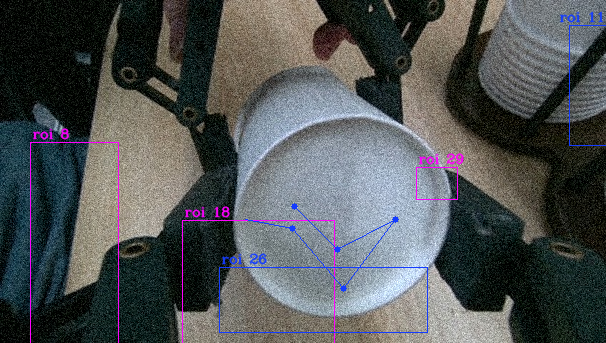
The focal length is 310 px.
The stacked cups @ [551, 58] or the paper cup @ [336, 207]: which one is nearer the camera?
The paper cup
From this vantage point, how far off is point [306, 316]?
166 mm
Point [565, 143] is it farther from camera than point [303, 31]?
No
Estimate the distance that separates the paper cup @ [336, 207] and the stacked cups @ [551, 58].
151 mm
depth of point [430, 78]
229 mm
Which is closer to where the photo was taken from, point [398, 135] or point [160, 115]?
Point [398, 135]
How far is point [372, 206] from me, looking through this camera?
76 mm
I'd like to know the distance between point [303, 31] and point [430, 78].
121 mm
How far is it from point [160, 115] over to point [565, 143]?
281 mm
